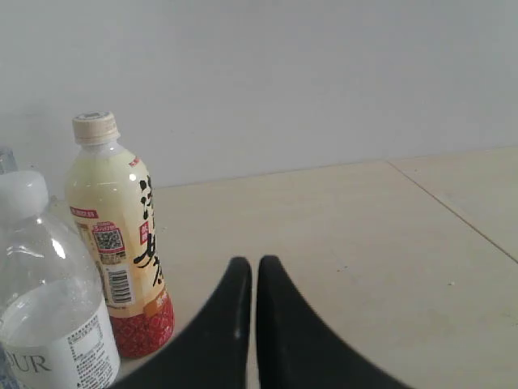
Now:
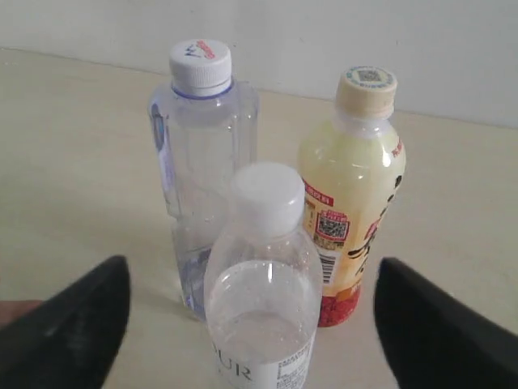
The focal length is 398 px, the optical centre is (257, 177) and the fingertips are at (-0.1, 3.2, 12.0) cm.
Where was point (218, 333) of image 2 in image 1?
[2, 330]
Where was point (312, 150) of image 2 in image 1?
[71, 182]
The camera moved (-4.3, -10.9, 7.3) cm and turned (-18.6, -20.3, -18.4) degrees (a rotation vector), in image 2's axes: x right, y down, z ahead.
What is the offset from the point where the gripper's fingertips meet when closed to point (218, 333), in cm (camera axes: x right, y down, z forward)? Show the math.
Same point in image 1: (2, 330)
Lens distortion: small
Without the rotation = (2, 330) rotated by (18.6, 20.3, 18.4) degrees = (165, 132)
Shift in y = 132 - 333 = -201 px
Pixels from centre = 132 - 177 = -45 px
Depth = (focal length * move down - pixels from centre * move ahead) / shift = (398 * (-10.9) - (-45) * 7.3) / (-201) = (-4338.2 - (-328.5)) / (-201) = -4009.7 / (-201) = 19.9 cm
Right of the camera = (x - centre x) * depth / focal length = (218 - 257) * 19.9 / 398 = -1.9 cm
Down from the camera = (y - centre y) * depth / focal length = (333 - 177) * 19.9 / 398 = 7.8 cm
From the fingertips = (right, down, depth) - fingertips = (-1.9, 7.8, 19.9) - (-0.1, 3.2, 12.0) = (-1.8, 4.6, 7.9) cm
Would the fingertips close on that exact spot? no
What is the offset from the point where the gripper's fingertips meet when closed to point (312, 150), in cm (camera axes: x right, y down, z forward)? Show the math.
Same point in image 1: (71, 182)
Lens distortion: small
Without the rotation = (71, 182) rotated by (18.6, 20.3, 18.4) degrees = (244, 18)
Shift in y = 18 - 150 = -132 px
Pixels from centre = 18 - 177 = -159 px
Depth = (focal length * move down - pixels from centre * move ahead) / shift = (398 * (-10.9) - (-159) * 7.3) / (-132) = (-4338.2 - (-1160.7)) / (-132) = -3177.5 / (-132) = 24.1 cm
Right of the camera = (x - centre x) * depth / focal length = (312 - 257) * 24.1 / 398 = 3.3 cm
Down from the camera = (y - centre y) * depth / focal length = (150 - 177) * 24.1 / 398 = -1.6 cm
From the fingertips = (right, down, depth) - fingertips = (3.3, -1.6, 24.1) - (-0.1, 3.2, 12.0) = (3.4, -4.8, 12.1) cm
Would the fingertips close on that exact spot? no
